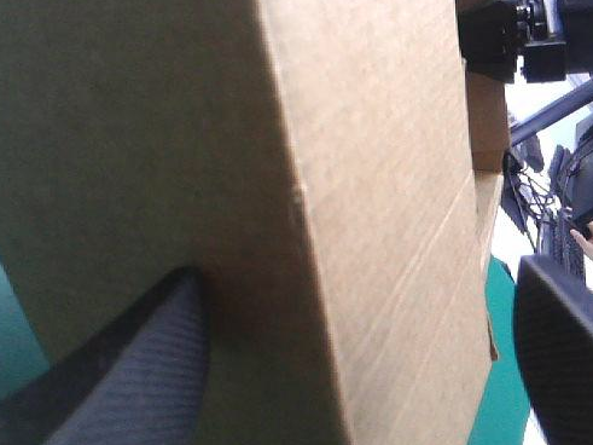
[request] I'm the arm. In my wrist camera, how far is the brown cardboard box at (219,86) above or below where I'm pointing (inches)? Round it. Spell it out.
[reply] Up by two inches
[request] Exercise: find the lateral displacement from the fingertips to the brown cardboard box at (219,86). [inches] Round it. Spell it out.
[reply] Left by one inch
